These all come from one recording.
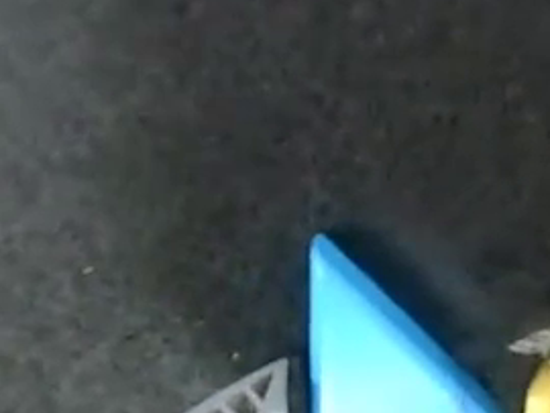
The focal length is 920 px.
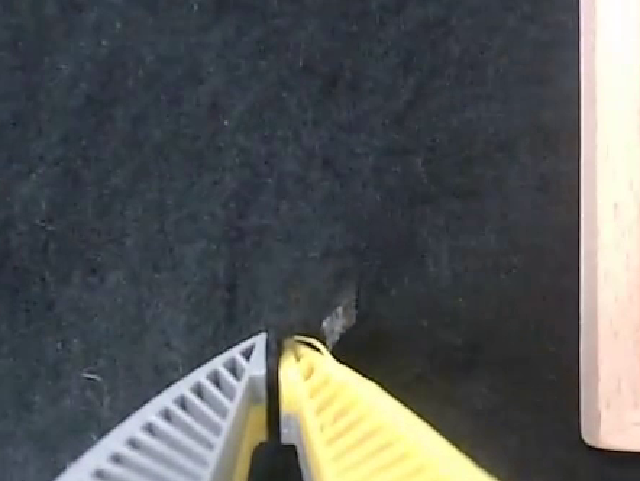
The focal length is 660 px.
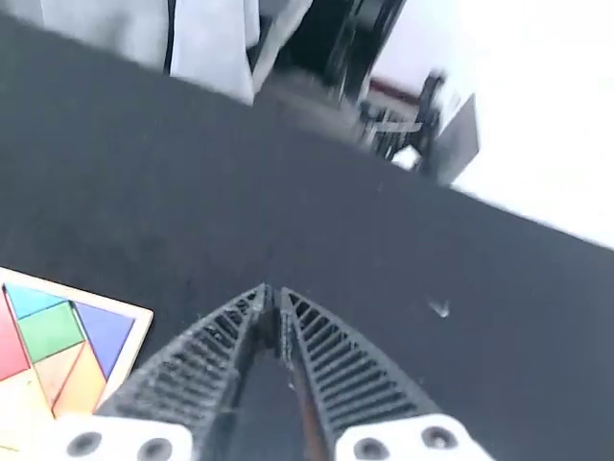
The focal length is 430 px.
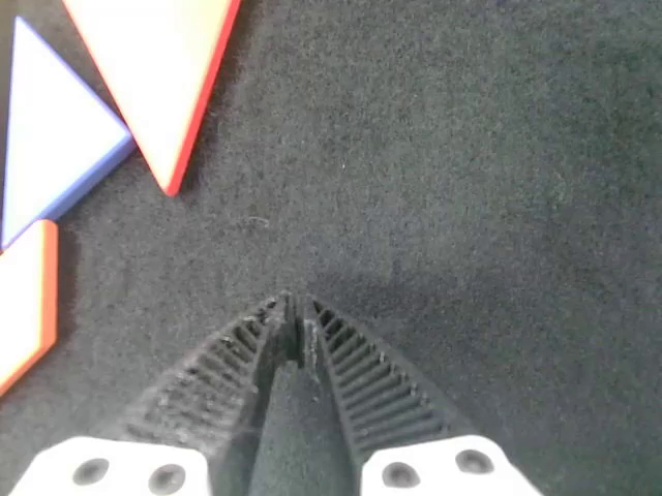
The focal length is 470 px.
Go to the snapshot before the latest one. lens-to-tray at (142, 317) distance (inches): 13.2
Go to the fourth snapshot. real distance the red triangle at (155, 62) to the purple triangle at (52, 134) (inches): 1.4
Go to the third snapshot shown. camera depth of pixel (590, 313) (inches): 18.0
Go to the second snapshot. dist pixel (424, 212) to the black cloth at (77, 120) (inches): 3.1
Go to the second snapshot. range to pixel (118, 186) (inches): 5.6
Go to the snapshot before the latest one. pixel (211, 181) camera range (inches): 16.7
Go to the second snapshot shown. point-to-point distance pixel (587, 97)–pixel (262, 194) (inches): 2.8
